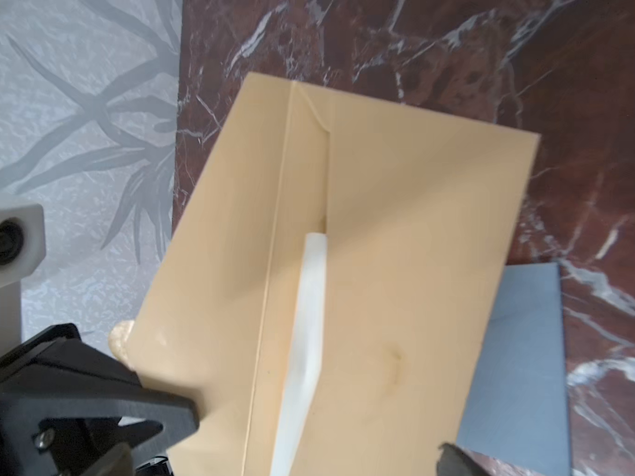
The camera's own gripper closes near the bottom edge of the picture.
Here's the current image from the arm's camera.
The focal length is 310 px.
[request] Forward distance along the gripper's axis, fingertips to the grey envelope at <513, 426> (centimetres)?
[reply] 6.7 cm forward.
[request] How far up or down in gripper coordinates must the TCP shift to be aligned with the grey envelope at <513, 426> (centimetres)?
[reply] 6.7 cm down.
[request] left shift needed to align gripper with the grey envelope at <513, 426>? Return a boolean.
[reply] false
